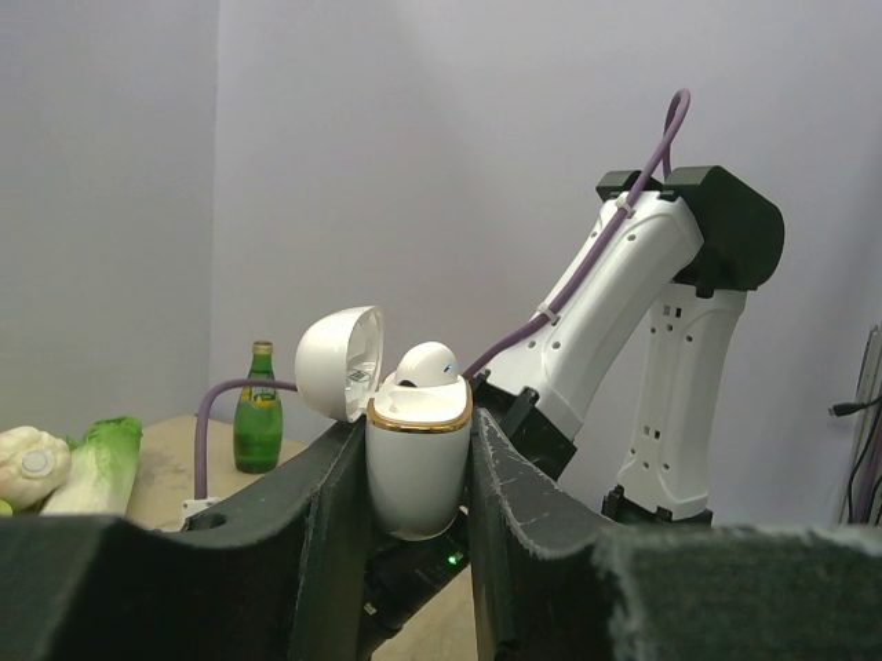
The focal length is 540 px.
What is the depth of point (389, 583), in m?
0.309
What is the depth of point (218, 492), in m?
0.700
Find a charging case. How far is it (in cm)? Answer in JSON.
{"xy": [418, 427], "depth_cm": 11.1}
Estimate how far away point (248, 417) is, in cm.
74.3
